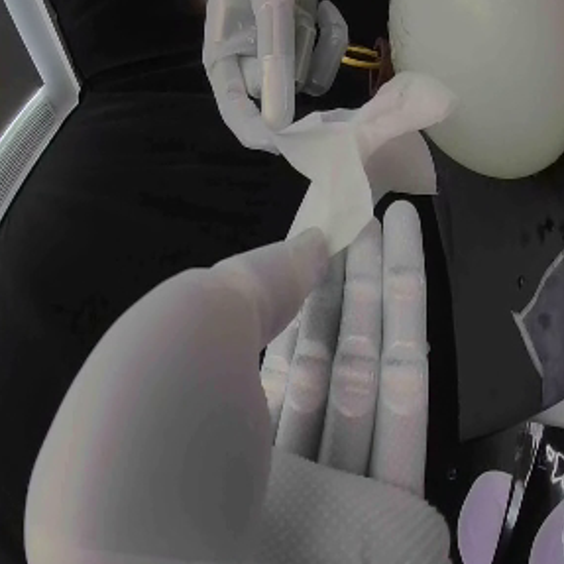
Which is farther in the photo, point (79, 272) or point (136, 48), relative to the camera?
point (136, 48)

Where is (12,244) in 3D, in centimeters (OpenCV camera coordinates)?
(-102.0, -15.2, 68.1)

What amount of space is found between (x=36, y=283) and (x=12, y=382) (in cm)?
27.7

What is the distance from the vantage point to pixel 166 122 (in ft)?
3.04

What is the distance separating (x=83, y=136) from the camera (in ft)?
3.03

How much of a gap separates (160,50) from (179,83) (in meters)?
0.19

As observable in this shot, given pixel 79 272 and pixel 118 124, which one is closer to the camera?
pixel 79 272

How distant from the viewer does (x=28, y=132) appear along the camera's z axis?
2.640 ft

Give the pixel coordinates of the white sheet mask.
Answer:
(340,173)

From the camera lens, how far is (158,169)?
32.21 inches

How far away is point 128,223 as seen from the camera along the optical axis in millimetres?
728

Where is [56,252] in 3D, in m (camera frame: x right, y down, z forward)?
(-0.739, -0.100, 0.675)

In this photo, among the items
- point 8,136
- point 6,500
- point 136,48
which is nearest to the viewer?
point 6,500

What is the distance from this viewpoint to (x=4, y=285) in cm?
60.9

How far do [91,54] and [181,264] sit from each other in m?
1.18

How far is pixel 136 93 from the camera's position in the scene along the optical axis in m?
1.04

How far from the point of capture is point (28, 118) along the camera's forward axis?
79.1 cm

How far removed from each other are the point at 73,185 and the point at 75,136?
31.5cm
